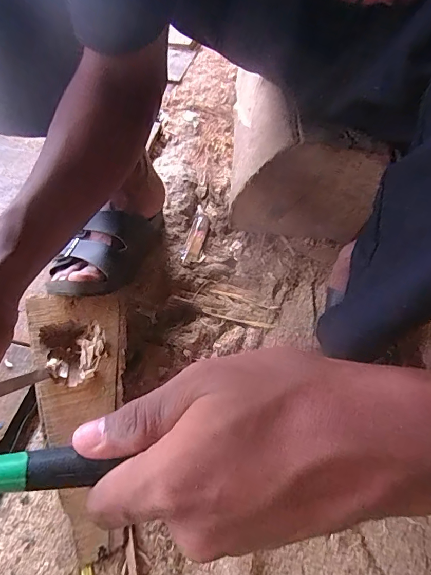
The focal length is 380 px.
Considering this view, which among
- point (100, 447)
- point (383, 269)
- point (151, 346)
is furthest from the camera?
point (151, 346)

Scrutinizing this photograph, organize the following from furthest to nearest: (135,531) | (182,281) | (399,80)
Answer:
(182,281) → (135,531) → (399,80)

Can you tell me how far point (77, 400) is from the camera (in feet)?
1.31

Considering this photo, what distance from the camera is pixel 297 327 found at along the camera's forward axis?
55.1 cm

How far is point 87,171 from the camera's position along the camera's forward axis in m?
0.33

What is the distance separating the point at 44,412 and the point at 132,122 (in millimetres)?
300

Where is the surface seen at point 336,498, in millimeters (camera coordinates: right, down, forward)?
(41, 73, 132)

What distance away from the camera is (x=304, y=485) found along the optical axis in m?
0.13

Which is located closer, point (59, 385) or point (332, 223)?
point (59, 385)

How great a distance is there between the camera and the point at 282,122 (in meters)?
0.51

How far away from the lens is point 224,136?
2.491ft

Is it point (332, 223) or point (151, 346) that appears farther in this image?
point (332, 223)

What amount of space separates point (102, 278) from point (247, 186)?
0.24 metres

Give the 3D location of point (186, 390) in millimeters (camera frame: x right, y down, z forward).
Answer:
(-12, 41, 149)

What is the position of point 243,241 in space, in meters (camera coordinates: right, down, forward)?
(0.045, -0.074, 0.629)

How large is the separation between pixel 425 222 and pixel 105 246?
355mm

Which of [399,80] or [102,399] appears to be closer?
[399,80]

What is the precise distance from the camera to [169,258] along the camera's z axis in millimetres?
580

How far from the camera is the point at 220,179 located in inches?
26.90

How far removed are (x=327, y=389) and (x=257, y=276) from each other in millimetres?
459

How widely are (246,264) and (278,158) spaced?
164 millimetres

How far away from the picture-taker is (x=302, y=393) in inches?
5.40

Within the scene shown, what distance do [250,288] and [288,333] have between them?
8.9 cm
